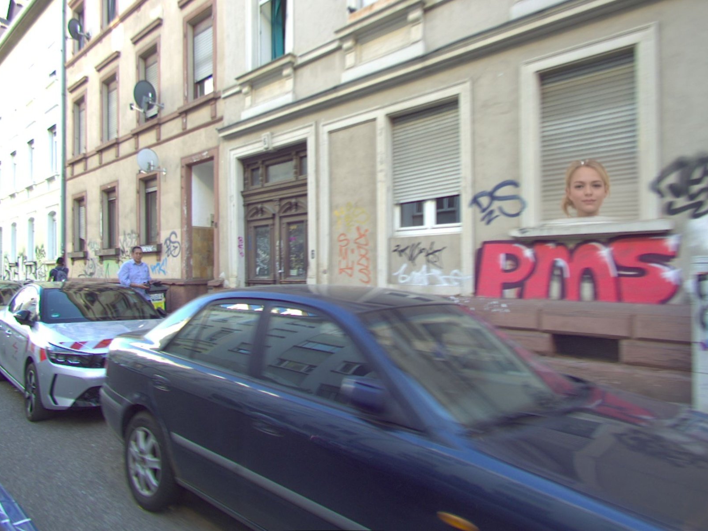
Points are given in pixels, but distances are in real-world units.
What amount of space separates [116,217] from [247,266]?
6.20 m

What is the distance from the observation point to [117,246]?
12.8 metres

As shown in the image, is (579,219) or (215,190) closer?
(579,219)

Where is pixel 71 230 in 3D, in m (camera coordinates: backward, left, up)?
(-15.17, 9.98, 1.18)

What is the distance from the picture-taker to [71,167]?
15.1m

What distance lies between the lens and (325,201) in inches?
295

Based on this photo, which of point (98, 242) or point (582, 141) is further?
point (98, 242)

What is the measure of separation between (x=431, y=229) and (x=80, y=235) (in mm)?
13696

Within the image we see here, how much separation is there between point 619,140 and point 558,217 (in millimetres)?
1009

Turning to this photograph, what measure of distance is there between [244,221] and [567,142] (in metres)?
6.19

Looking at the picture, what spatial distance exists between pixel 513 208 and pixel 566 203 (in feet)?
2.67

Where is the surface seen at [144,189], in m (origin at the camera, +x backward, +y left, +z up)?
(-12.02, 5.82, 2.04)

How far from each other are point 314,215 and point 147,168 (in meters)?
5.67

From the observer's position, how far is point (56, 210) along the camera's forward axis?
634 inches

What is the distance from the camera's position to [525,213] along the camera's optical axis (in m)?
5.41

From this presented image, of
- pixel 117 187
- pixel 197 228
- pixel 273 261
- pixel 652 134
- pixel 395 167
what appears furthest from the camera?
pixel 117 187

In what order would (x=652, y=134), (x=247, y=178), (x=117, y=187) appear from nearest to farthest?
(x=652, y=134)
(x=247, y=178)
(x=117, y=187)

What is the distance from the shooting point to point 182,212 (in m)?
10.4

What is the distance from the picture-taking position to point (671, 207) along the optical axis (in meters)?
4.57

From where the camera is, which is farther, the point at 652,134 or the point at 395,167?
the point at 395,167

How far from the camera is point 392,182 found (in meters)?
6.76

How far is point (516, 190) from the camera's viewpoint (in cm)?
552

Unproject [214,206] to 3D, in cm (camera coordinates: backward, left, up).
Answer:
(-952, 305, 125)
